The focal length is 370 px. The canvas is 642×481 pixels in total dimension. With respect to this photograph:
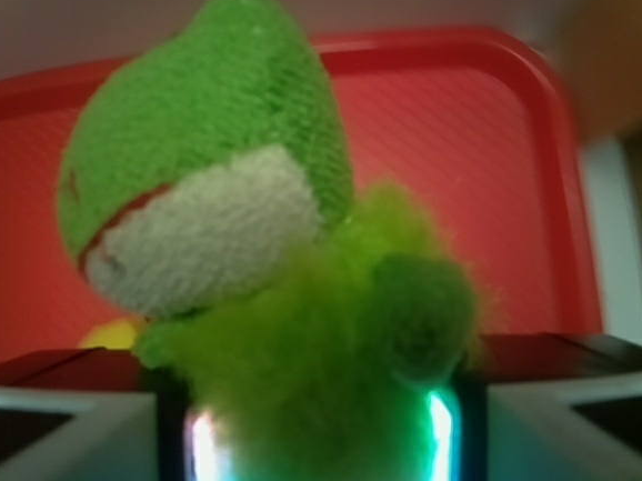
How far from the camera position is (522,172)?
0.21m

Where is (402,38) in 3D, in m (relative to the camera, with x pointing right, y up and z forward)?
(0.047, 0.116, 0.206)

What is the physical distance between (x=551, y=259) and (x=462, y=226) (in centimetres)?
5.5

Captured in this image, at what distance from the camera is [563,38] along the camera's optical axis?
201mm

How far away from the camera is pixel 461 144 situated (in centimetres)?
21.1

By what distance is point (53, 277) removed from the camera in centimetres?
20.1

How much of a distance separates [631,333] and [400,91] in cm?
20.0

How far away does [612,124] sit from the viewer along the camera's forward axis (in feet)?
0.58

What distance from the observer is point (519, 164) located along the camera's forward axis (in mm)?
211

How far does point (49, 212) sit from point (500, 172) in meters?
0.27

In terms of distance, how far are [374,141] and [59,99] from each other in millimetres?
193

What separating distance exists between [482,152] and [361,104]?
0.07 meters

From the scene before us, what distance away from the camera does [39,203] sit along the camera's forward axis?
205 mm

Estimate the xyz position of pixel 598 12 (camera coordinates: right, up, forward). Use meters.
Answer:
(0.143, 0.116, 0.172)

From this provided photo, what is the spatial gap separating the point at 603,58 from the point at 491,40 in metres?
0.06

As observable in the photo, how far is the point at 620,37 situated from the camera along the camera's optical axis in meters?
0.16

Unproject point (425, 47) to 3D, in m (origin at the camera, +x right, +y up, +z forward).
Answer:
(0.060, 0.110, 0.206)

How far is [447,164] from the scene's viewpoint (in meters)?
0.21
